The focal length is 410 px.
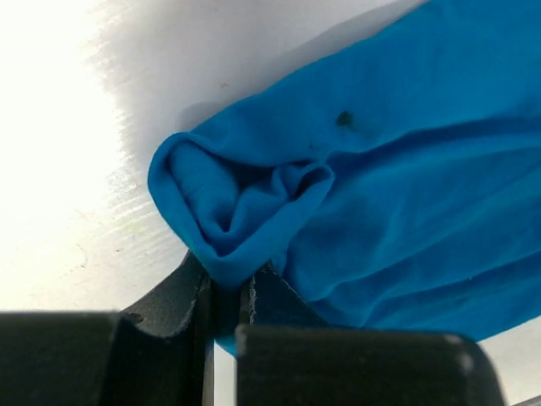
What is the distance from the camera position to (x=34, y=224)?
0.470 feet

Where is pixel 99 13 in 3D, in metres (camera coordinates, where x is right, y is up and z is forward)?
(-0.045, 0.050, 0.106)

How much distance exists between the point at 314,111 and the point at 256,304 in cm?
6.7

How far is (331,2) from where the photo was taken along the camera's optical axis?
4.63 inches

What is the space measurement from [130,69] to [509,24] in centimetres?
11.5

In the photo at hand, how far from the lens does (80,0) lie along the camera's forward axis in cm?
10.3

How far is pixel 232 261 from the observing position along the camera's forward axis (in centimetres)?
11.3

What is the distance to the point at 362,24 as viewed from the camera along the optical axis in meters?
0.12

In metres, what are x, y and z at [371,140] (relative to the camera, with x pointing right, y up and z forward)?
(0.033, 0.020, 0.136)

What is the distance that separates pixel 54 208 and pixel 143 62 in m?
0.06

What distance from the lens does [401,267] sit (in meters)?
0.18

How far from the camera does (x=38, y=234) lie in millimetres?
146

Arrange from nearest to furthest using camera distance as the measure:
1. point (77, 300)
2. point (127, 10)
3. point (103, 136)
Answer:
point (127, 10)
point (103, 136)
point (77, 300)

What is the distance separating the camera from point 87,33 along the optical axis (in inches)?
4.28

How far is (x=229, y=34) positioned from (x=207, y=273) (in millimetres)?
68

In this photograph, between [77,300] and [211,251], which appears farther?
[77,300]

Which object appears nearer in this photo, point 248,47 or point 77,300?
point 248,47

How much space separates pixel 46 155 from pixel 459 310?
19.8 cm

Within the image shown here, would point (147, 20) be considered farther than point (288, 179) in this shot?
No

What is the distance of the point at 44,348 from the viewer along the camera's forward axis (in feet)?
0.10

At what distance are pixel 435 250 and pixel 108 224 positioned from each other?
0.13 m

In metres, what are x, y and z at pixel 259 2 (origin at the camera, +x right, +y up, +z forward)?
(-0.003, 0.056, 0.113)

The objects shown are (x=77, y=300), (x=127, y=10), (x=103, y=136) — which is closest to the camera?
(x=127, y=10)
